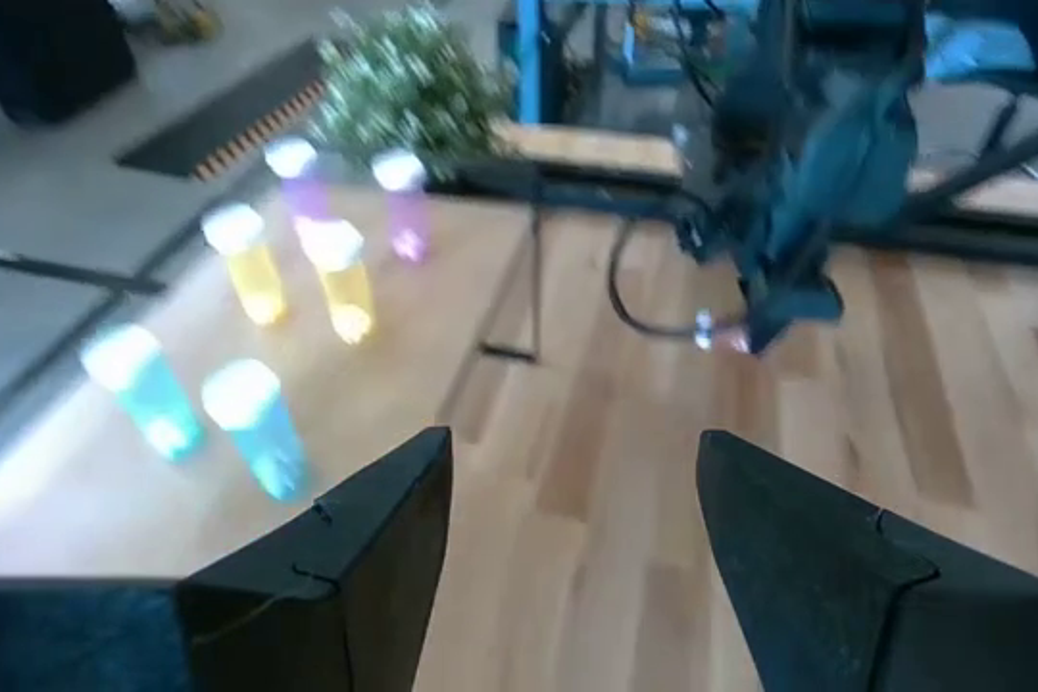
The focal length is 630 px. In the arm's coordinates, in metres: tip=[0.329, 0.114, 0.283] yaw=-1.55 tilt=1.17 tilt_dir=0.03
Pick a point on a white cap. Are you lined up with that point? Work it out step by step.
White cap: pixel (233, 223)
Spot straight below the gripper: below the picture
Offset right in the picture: about -0.167 m
Offset up in the picture: about 0.212 m
Picture right, in the arm's axes = (cos(yaw), sin(yaw)) = (cos(-1.55), sin(-1.55)) = (0.021, -1.000)
Picture up, in the arm's axes = (-sin(yaw), cos(yaw)) = (1.000, 0.021)
Move = offset right * picture right + offset up * picture up = -0.167 * (0.021, -1.000) + 0.212 * (1.000, 0.021) = (0.208, 0.171) m
New position = tip + move = (0.329, 0.114) + (0.208, 0.171) = (0.537, 0.285) m
Length of the move = sqrt(0.208^2 + 0.171^2) = 0.269 m
Lined up (within 0.02 m)? 0.269 >= 0.02, so no
